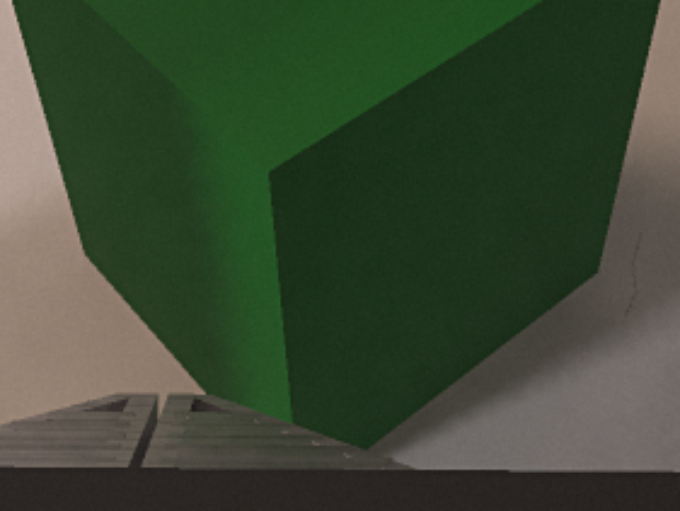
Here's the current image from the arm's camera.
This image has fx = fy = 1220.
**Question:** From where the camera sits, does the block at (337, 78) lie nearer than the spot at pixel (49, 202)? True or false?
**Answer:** True

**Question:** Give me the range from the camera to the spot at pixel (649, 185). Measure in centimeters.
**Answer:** About 19.3 centimeters

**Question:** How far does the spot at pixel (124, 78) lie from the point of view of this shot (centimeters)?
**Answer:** About 12.8 centimeters

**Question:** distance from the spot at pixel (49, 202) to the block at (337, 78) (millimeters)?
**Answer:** About 90 millimeters

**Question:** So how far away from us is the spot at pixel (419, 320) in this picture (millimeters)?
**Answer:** About 152 millimeters

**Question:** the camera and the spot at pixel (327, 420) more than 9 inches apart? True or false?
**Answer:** False

